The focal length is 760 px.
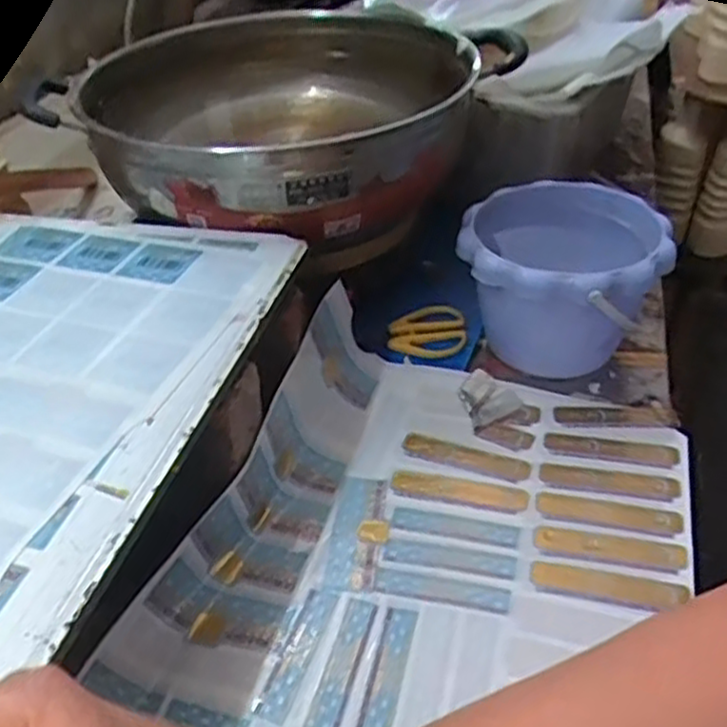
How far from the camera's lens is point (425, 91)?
26.80 inches

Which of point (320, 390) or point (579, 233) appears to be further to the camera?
point (579, 233)

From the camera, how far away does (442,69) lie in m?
0.641

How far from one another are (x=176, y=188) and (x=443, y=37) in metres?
0.271

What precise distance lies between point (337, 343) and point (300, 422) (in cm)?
7.2

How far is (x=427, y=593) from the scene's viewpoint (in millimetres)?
462

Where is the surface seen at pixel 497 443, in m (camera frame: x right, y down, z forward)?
(0.098, 0.059, 0.558)

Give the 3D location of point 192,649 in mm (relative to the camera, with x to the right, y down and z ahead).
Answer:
(-99, 166, 442)

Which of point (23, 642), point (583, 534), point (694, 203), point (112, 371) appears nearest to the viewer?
point (23, 642)

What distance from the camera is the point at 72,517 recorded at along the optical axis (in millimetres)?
360

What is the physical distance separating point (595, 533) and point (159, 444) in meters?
0.282

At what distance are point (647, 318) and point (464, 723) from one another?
18.15 inches

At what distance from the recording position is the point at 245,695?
42.0cm

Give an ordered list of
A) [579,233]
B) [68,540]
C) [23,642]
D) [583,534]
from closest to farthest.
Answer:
[23,642] → [68,540] → [583,534] → [579,233]

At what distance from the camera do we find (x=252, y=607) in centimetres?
46.2

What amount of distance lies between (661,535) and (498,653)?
5.47 inches

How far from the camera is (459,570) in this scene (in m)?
0.475

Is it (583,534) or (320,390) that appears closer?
(583,534)

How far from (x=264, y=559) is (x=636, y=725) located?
0.265 m

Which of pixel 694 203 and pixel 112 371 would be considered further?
pixel 694 203

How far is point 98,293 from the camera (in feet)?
1.642

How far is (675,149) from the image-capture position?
125.0 cm

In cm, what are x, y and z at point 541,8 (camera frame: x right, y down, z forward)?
(19.2, -38.3, 82.6)
